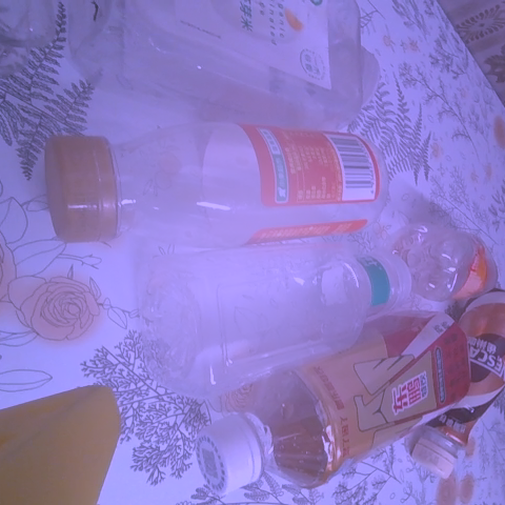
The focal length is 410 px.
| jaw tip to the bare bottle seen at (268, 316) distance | 8.6 cm |
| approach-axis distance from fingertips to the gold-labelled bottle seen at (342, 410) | 7.3 cm |
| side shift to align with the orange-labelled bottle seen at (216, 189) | left 4.2 cm |
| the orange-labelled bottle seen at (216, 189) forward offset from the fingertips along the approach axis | 9.4 cm |
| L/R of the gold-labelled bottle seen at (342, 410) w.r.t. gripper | right |
